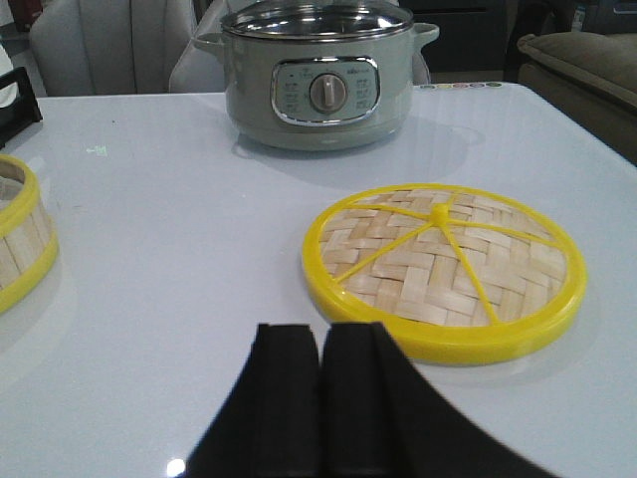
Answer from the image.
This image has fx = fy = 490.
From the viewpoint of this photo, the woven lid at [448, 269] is 35.0 cm away.
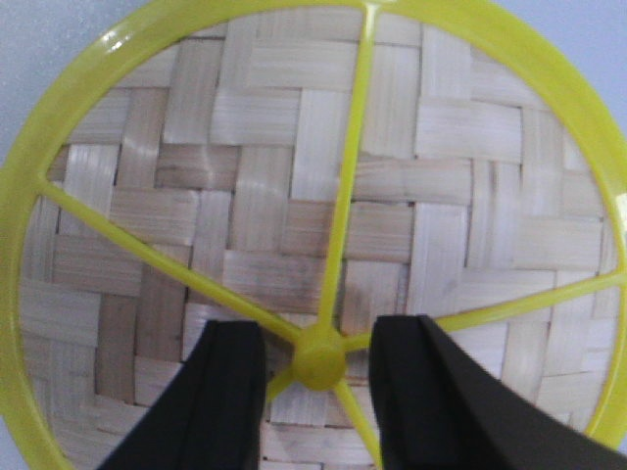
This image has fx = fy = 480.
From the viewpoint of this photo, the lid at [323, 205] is 13.5 cm away.
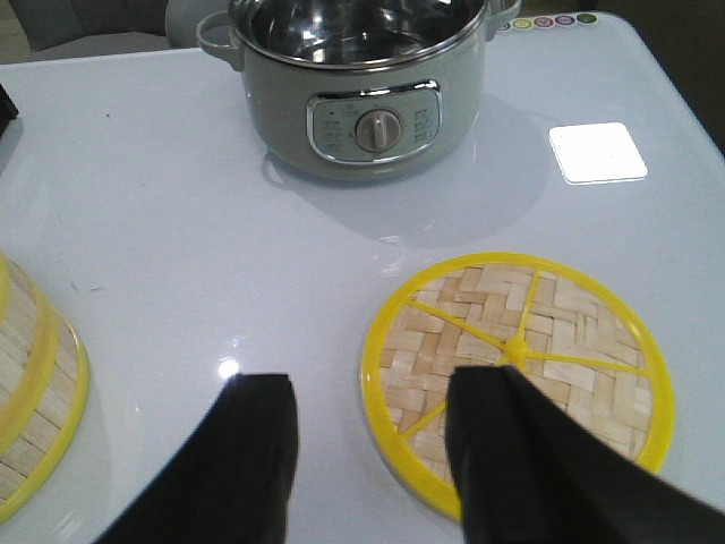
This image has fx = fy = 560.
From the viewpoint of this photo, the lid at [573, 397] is 38.0 cm away.
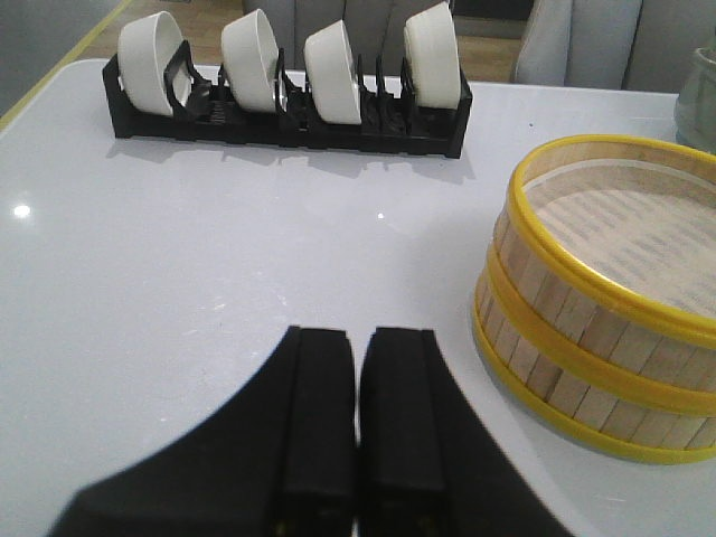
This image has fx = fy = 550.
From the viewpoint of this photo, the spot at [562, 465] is 36.3 cm away.
